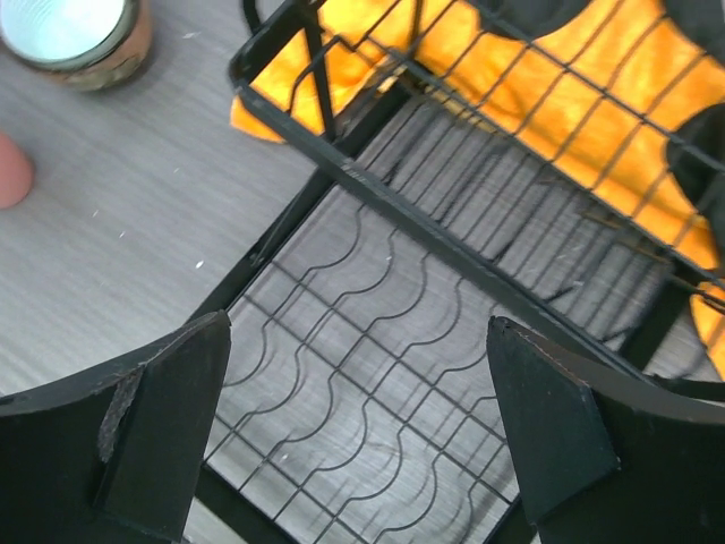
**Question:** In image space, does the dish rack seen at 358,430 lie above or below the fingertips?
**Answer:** below

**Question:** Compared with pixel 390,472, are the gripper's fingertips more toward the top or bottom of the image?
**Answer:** top

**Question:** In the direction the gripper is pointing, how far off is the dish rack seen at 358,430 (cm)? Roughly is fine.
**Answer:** 5

